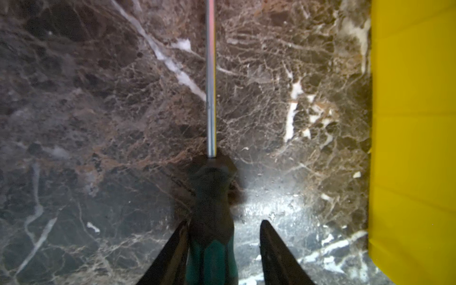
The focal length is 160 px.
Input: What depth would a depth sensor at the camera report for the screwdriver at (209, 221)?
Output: 3.5 inches
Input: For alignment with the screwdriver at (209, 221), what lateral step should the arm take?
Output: left by 0.4 inches
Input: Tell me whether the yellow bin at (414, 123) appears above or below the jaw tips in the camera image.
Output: above
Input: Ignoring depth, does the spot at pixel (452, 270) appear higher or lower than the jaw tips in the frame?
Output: lower
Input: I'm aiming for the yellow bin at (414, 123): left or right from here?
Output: right
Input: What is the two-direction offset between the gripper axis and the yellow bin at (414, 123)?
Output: right by 4.2 inches, then up by 2.2 inches
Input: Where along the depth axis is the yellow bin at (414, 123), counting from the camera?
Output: 3.6 inches
